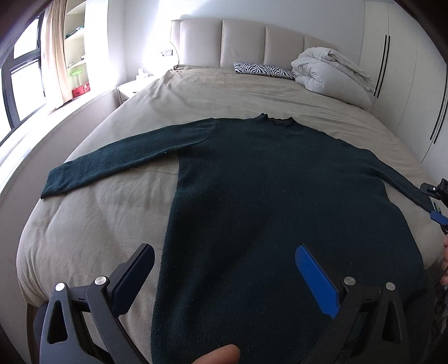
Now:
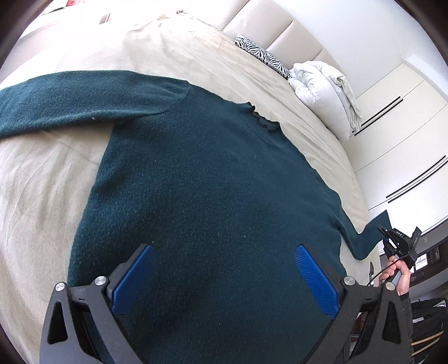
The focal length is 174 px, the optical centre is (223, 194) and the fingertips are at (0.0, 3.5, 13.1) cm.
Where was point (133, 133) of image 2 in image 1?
[192, 154]
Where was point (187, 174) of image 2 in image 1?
[232, 165]
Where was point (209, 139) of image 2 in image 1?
[241, 144]
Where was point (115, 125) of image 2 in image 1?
[179, 153]
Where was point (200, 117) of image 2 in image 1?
[231, 135]
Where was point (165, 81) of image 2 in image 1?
[198, 123]
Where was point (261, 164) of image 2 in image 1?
[286, 148]
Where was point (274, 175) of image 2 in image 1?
[299, 153]
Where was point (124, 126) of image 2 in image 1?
[185, 152]
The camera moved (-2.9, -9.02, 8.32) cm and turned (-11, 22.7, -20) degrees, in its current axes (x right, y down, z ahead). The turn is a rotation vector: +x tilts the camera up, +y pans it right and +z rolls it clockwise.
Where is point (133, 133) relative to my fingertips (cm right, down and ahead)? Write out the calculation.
Match in image 1: (192, 154)
Lens distortion: too large to triangulate
Estimated depth ≈ 15.8 cm
Right of the camera ≈ -9.5 cm
Down from the camera ≈ -6.6 cm
From the fingertips = (right, down, depth) − fingertips = (-9.5, -6.6, 15.8) − (0.0, 3.5, 13.1) = (-9.5, -10.1, 2.7) cm
Is that point where the fingertips would close? no
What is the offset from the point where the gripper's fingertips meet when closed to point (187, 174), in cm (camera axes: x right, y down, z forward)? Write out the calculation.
Match in image 1: (232, 165)
Lens distortion: small
With the camera's turn undone = (232, 165) rotated by (11, -22.7, 20) degrees = (178, 120)
Disparity in y = 120 − 174 = -54 px
Pixels from centre = 120 − 194 = -74 px
Depth = (focal length × move down − pixels from centre × move ahead) / disparity = (174 × (-9.02) − (-74) × 8.32) / (-54) = (-1569.48 − (-615.68)) / (-54) = -953.8 / (-54) = 17.7 cm
Right of the camera ≈ -3.8 cm
Down from the camera ≈ -2.1 cm
From the fingertips = (right, down, depth) − fingertips = (-3.8, -2.1, 17.7) − (0.0, 3.5, 13.1) = (-3.8, -5.6, 4.6) cm
Is that point where the fingertips would close? no
